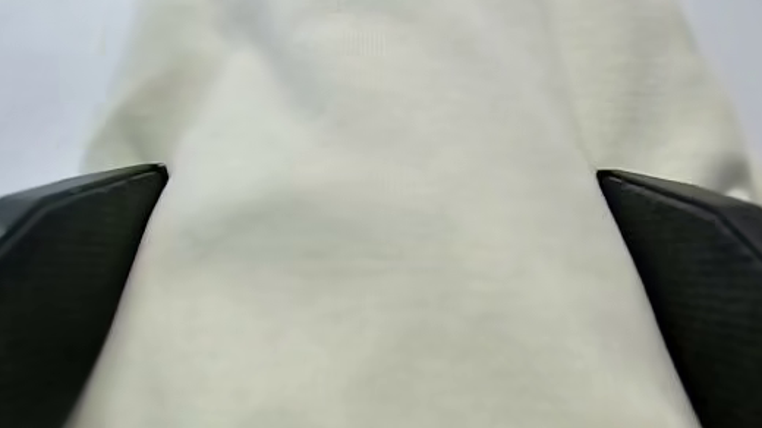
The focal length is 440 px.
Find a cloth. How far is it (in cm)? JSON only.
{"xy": [402, 141], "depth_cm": 7.9}
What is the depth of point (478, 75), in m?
0.089
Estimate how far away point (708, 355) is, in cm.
6.5
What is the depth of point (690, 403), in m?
0.068
